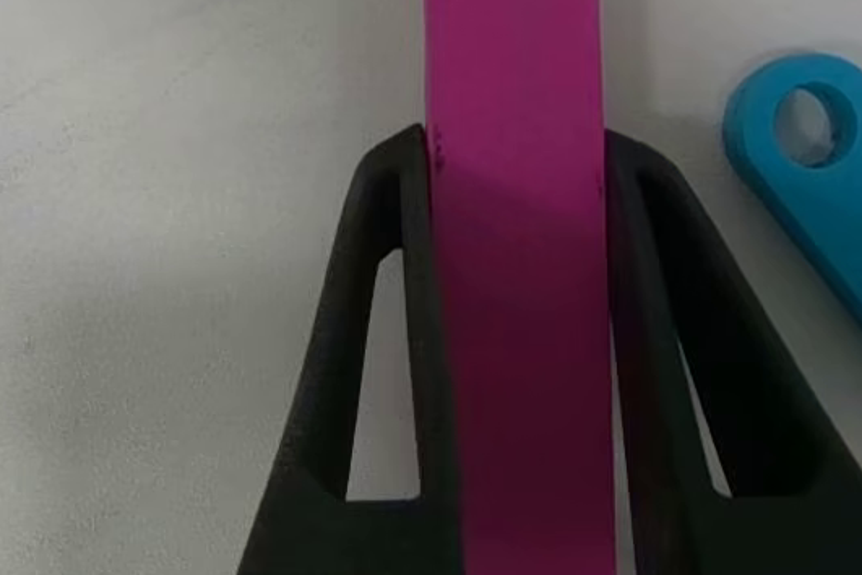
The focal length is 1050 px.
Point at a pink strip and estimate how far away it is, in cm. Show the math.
Pixel: (512, 5)
Edge pixels: (431, 159), (602, 154)
Size in pixels = √((602 − 431)² + (159 − 154)²) = 171 px
Physical size ≈ 1.7 cm
Depth = focal length × physical size ÷ size in pixels = 1050 × 1.7 ÷ 171 = 10.4 cm
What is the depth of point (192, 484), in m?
0.112
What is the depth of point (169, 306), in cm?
11.4
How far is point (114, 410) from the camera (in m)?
0.113
